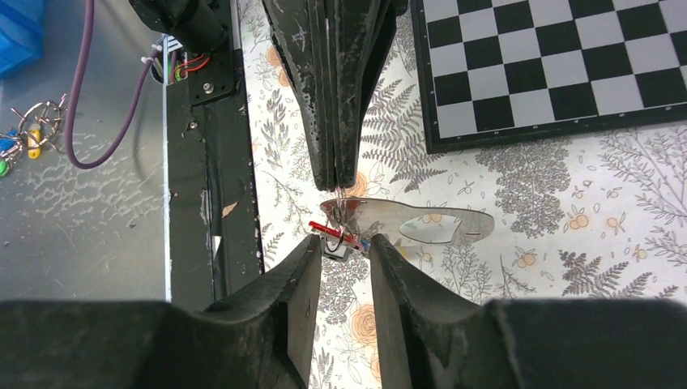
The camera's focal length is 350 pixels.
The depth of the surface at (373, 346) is 34 centimeters.
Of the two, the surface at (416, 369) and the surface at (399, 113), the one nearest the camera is the surface at (416, 369).
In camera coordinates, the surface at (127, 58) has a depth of 54 centimeters.
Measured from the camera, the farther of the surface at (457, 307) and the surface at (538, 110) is the surface at (538, 110).
